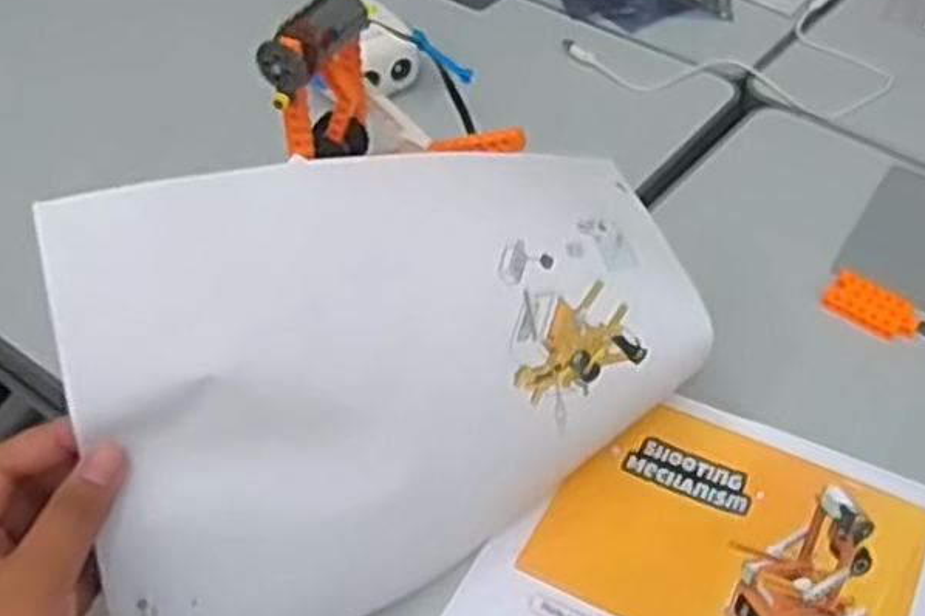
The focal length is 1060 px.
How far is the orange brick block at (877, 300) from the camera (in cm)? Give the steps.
Edge pixels: (827, 284), (917, 332)
Actual span ≈ 6.1 cm
Apparent span = √((917 − 827)² + (332 − 284)²) = 102 px
Depth = focal length × actual span ÷ apparent span = 1060 × 6.1 ÷ 102 = 63.4 cm
